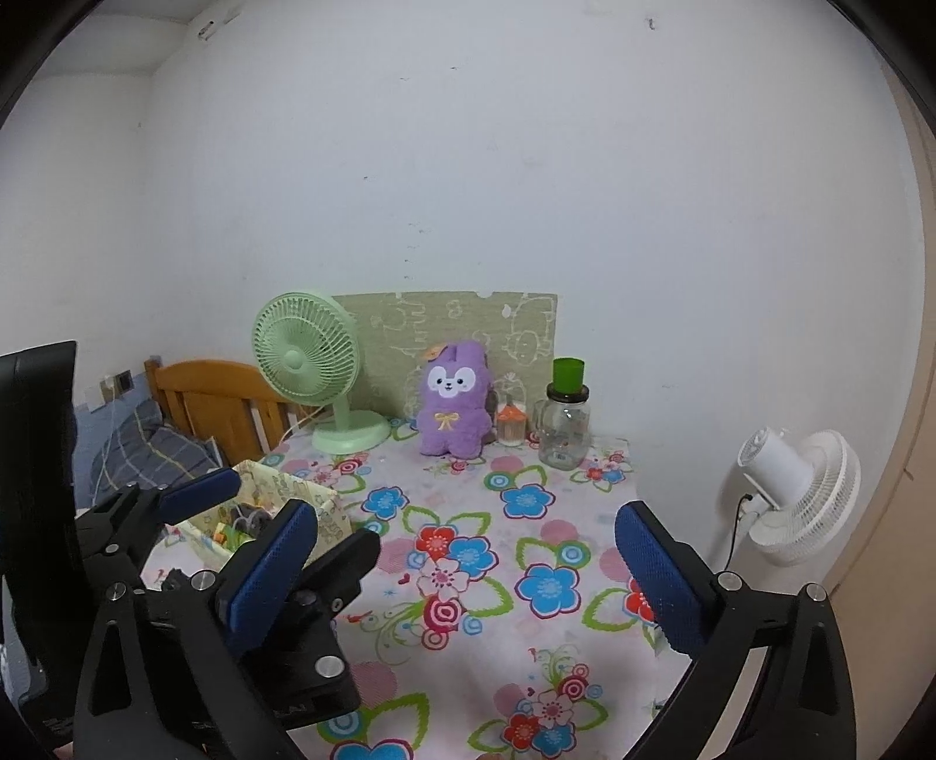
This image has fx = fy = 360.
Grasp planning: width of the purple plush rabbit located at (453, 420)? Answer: 0.117 metres
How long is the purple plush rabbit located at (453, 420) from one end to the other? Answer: 0.218 metres
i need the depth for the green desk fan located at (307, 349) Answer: 0.556 metres
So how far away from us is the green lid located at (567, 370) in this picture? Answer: 0.552 metres
